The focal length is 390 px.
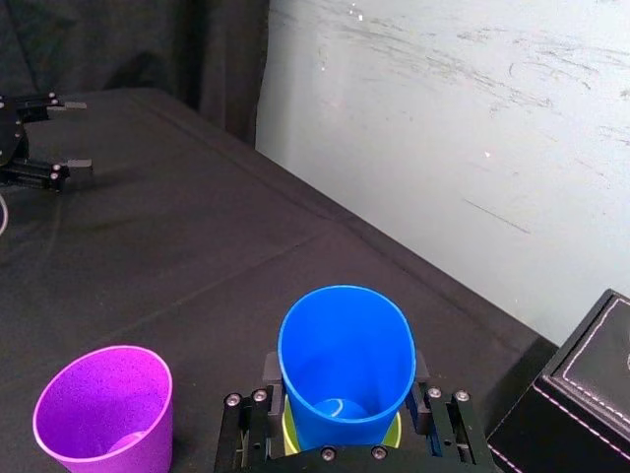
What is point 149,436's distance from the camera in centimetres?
18.6

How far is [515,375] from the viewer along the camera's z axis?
0.333m

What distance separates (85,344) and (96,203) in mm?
216

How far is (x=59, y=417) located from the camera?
7.96 inches

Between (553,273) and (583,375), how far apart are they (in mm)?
423

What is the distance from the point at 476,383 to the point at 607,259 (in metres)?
0.350

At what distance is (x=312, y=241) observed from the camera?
0.452 metres

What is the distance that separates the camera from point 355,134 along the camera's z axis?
2.643ft

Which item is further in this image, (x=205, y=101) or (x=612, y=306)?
(x=205, y=101)

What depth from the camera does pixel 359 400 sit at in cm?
20.3

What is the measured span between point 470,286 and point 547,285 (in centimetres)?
13.7

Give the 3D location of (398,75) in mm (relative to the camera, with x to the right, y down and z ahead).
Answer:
(140, -296, 684)

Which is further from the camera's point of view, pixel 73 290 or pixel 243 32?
pixel 243 32

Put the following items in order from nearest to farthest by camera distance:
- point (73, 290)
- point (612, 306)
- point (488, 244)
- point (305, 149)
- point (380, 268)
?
point (612, 306)
point (73, 290)
point (380, 268)
point (488, 244)
point (305, 149)

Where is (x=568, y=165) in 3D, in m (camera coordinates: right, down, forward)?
(0.343, -0.107, 0.529)

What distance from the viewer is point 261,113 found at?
1.034 meters

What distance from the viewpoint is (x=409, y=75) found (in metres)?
0.667

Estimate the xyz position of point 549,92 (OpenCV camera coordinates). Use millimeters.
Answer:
(310, -203, 516)

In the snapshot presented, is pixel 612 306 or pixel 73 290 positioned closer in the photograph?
pixel 612 306

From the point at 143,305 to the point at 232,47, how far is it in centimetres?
63.7

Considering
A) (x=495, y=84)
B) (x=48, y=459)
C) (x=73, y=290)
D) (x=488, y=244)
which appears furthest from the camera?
(x=488, y=244)

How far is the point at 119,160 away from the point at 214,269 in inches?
10.97

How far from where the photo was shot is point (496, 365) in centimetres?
34.1
